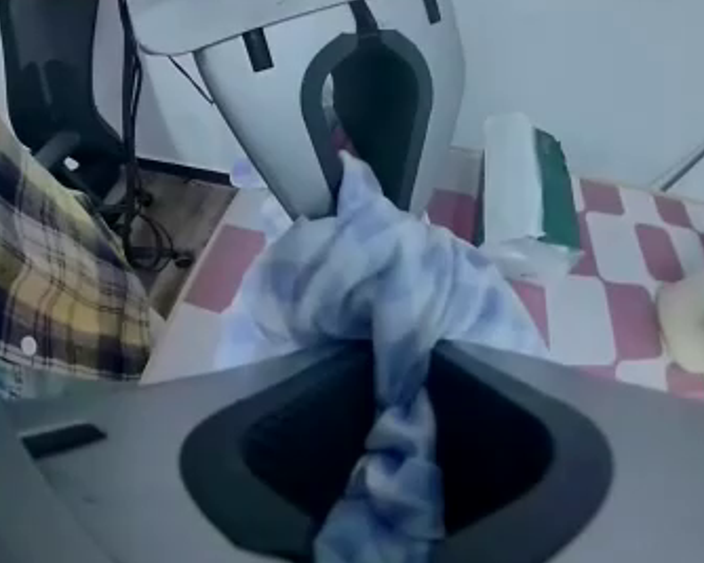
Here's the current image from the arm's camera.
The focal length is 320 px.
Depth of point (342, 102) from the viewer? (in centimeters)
About 13.4 cm from the camera.
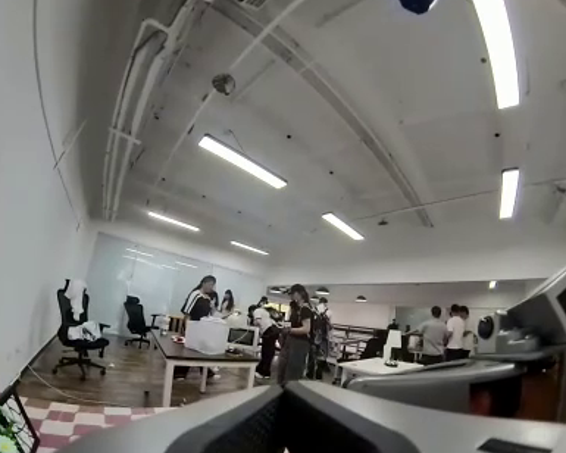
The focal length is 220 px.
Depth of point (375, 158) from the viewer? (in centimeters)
About 297.1 cm from the camera.
